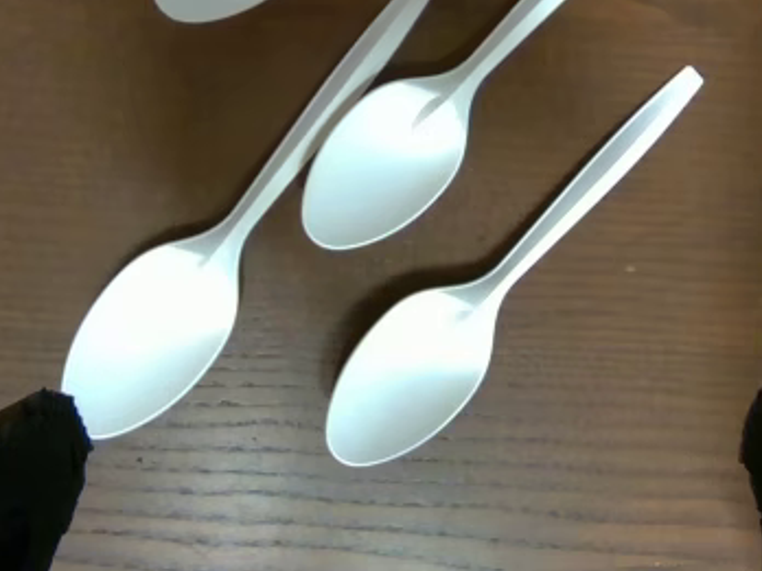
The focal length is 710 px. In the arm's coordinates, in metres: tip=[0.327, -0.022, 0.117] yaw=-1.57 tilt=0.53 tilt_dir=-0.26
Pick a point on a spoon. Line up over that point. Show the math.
Spoon: at (386, 167)
Where the gripper would land: (343, 310)
Error right in the picture ≈ 0.012 m
Error up in the picture ≈ 0.044 m
Picture right, in the arm's axes = (cos(yaw), sin(yaw)) = (cos(-1.57), sin(-1.57)) = (0.001, -1.000)
Picture up, in the arm's axes = (-sin(yaw), cos(yaw)) = (1.000, 0.001)
Move = error right · picture right + error up · picture up = 0.012 · (0.001, -1.000) + 0.044 · (1.000, 0.001) = (0.044, -0.012) m
Goal = tip + move = (0.327, -0.022) + (0.044, -0.012) = (0.371, -0.034) m
Length of the move = √(0.044² + (-0.012)²) = 0.046 m
Already lined up (within 0.02 m)? 0.046 ≥ 0.02, so no
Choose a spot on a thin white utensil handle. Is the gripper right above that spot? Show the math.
Thin white utensil handle: at (629, 145)
Where the gripper would land: (343, 310)
Error right in the picture ≈ 0.093 m
Error up in the picture ≈ 0.053 m
Picture right, in the arm's axes = (cos(yaw), sin(yaw)) = (cos(-1.57), sin(-1.57)) = (0.001, -1.000)
Picture up, in the arm's axes = (-sin(yaw), cos(yaw)) = (1.000, 0.001)
Move = error right · picture right + error up · picture up = 0.093 · (0.001, -1.000) + 0.053 · (1.000, 0.001) = (0.053, -0.093) m
Goal = tip + move = (0.327, -0.022) + (0.053, -0.093) = (0.380, -0.115) m
Length of the move = √(0.053² + (-0.093)²) = 0.107 m
Lined up (within 0.02 m)? 0.107 ≥ 0.02, so no
